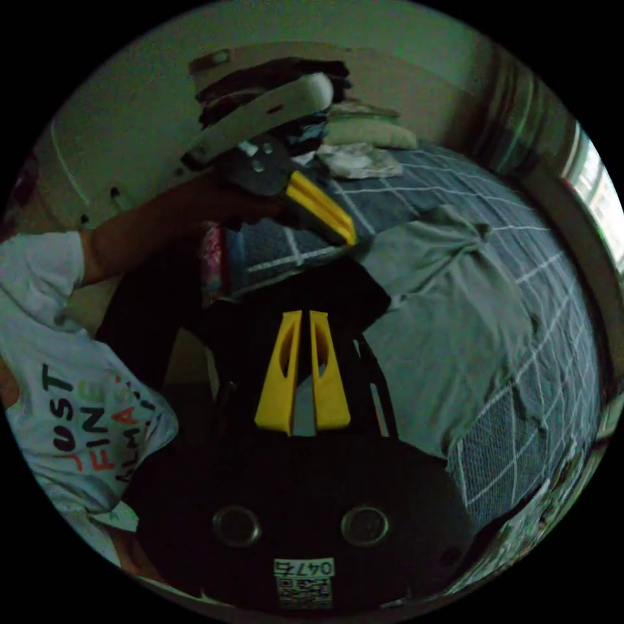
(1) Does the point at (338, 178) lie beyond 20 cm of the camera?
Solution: Yes.
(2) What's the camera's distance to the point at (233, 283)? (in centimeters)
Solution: 36.5
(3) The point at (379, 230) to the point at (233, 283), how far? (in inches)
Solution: 14.8
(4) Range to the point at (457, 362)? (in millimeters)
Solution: 298
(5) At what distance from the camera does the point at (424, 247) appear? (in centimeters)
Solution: 38.7
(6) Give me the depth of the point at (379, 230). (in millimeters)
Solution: 420
